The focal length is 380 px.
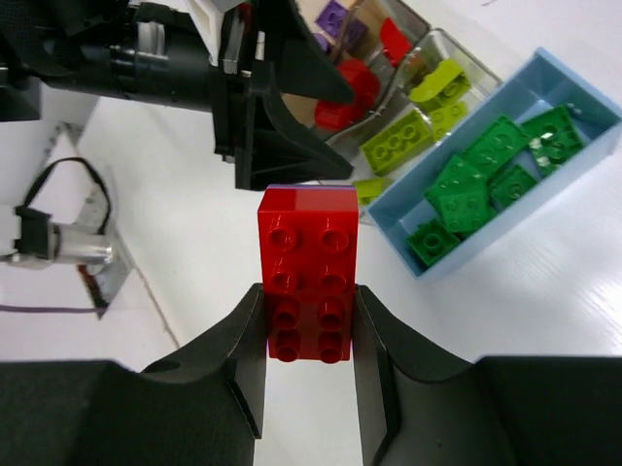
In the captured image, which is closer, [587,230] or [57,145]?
[587,230]

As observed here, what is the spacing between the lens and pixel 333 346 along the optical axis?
0.449 ft

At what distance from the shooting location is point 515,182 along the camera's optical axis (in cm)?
29.8

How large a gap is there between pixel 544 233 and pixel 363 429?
0.267 metres

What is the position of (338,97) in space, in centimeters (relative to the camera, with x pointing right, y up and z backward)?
(1.7, 11.6, -31.6)

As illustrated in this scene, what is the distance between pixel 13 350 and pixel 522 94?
104.3 centimetres

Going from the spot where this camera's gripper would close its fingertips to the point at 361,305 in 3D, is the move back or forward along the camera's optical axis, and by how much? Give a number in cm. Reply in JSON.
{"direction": "back", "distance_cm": 3.1}

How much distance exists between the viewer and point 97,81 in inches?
8.94

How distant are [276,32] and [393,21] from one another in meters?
0.153

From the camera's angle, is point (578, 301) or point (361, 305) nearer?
point (361, 305)

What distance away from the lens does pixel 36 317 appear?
2.556ft

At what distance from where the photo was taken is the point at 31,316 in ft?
2.595

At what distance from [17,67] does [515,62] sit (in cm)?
36.5

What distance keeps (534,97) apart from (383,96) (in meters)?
0.123

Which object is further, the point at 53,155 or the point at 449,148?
the point at 53,155

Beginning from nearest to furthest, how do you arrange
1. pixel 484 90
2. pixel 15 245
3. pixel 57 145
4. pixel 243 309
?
1. pixel 243 309
2. pixel 484 90
3. pixel 15 245
4. pixel 57 145

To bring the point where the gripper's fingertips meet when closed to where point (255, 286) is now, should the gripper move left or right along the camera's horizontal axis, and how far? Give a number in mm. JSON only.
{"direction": "left", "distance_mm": 20}

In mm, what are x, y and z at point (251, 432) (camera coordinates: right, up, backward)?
(-17, -48, -94)

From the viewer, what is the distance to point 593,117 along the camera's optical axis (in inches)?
10.13

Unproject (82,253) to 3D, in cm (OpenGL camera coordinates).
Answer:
(-38.0, -2.6, -61.0)

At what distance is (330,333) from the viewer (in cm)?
13.9

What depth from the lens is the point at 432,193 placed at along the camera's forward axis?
1.043 feet

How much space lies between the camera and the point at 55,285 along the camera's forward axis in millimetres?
741

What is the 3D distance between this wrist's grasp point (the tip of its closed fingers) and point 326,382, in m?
0.287

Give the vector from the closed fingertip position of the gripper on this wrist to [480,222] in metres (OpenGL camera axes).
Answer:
(0.122, 0.033, -0.131)

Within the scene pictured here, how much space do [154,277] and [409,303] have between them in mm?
403

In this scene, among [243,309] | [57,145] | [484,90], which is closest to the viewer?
[243,309]
